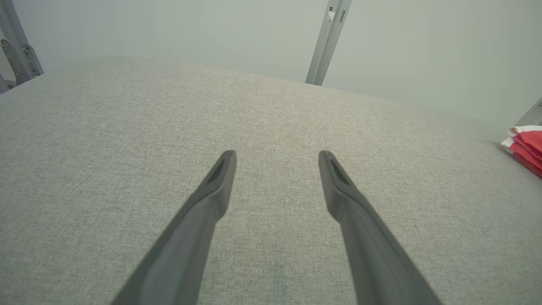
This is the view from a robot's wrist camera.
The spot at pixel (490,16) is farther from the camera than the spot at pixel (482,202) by 37.6 cm.
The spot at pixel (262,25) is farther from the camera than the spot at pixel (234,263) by 47.5 cm.
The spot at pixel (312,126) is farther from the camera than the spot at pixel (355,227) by 20.9 cm.
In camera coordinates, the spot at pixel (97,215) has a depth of 14.6 cm.
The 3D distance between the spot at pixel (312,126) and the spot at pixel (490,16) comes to 82.8 cm.
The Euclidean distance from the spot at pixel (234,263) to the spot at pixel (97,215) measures 10.6 cm.
